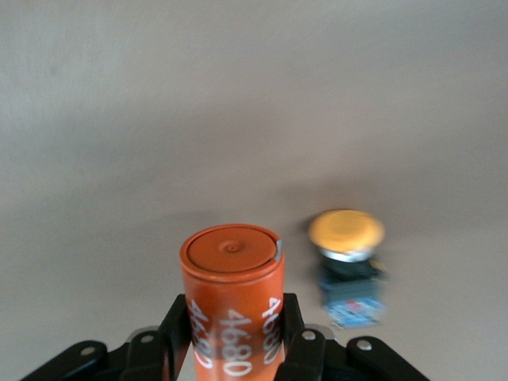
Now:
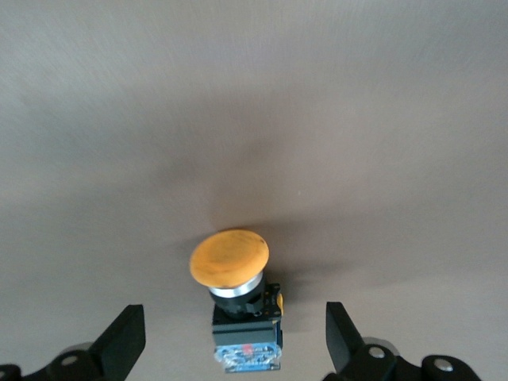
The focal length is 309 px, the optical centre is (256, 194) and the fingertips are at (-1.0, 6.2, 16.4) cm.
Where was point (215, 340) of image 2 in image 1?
[328, 297]
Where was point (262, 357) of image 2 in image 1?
[364, 312]
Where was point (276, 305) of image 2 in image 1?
[372, 267]
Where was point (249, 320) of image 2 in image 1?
[356, 280]
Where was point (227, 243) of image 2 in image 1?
[341, 219]
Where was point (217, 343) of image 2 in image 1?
[329, 299]
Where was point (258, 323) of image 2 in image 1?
[362, 282]
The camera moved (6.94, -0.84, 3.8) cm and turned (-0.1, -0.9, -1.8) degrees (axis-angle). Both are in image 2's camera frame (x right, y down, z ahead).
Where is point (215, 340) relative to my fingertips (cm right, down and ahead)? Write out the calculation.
Match in image 1: (328, 297)
Lens distortion: small
Without the rotation = (328, 297) rotated by (0.1, 0.9, 1.8) degrees = (330, 299)
Disparity in x = 330 - 215 = 115 px
Pixels from centre = 330 - 256 = 74 px
Depth = (focal length × move right - pixels from centre × move ahead) / disparity = (309 × 6.94 - 74 × 3.8) / 115 = (2144.46 - 281.2) / 115 = 1863.26 / 115 = 16.2 cm
Right of the camera ≈ -2.2 cm
Down from the camera ≈ 7.8 cm
From the fingertips = (right, down, depth) - fingertips = (-2.2, 7.8, 16.2) - (-1.0, 6.2, 16.4) = (-1.2, 1.6, -0.2) cm
Would closing now pinch that exact spot? maybe
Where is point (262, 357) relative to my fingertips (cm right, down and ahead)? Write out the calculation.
Match in image 1: (364, 312)
Lens distortion: small
Without the rotation = (364, 312) rotated by (0.1, 0.9, 1.8) degrees = (366, 315)
Disparity in x = 366 - 262 = 104 px
Pixels from centre = 366 - 256 = 110 px
Depth = (focal length × move right - pixels from centre × move ahead) / disparity = (309 × 6.94 - 110 × 3.8) / 104 = (2144.46 - 418) / 104 = 1726.46 / 104 = 16.6 cm
Right of the camera = (x - centre x) × depth / focal length = (262 - 256) × 16.6 / 309 = 0.3 cm
Down from the camera = (y - centre y) × depth / focal length = (357 - 194) × 16.6 / 309 = 8.8 cm
From the fingertips = (right, down, depth) - fingertips = (0.3, 8.8, 16.6) - (-1.0, 6.2, 16.4) = (1.3, 2.6, 0.2) cm
Would closing now pinch that exact spot? no
